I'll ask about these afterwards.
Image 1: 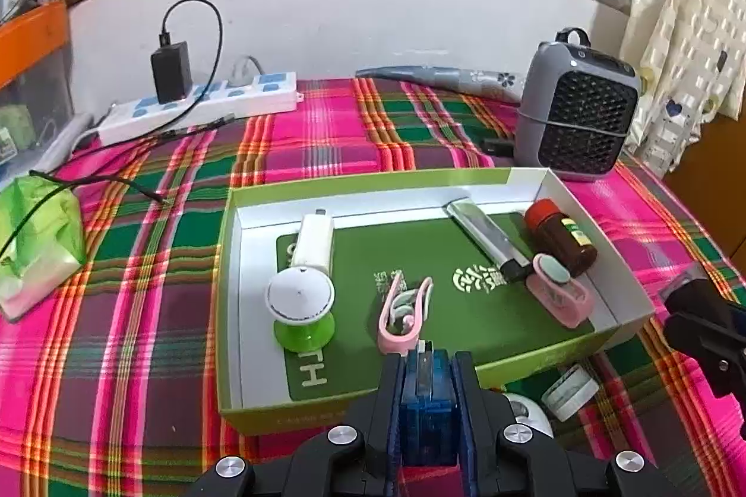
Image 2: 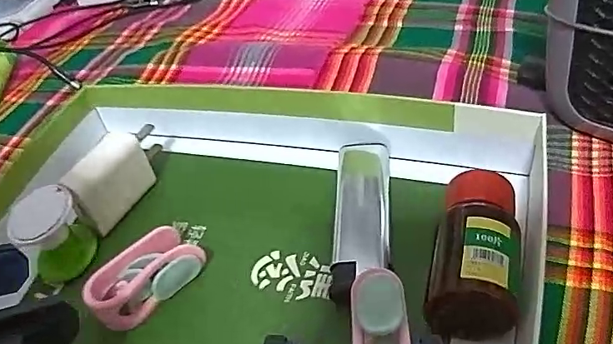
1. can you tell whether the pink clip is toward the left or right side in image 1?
right
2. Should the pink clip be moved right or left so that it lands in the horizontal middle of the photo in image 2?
right
